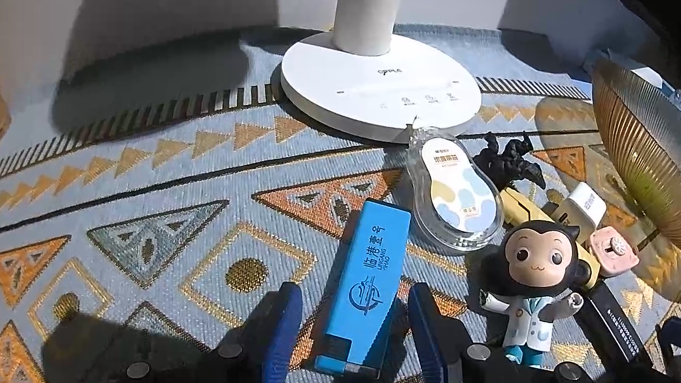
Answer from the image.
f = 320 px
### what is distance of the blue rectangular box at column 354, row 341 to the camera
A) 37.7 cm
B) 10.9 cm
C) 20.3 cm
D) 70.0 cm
B

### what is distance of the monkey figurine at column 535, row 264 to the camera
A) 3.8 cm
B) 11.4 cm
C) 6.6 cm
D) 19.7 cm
B

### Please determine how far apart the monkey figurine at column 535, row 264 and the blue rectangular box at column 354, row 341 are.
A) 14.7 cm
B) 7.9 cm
B

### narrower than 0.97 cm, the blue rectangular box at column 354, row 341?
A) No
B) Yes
A

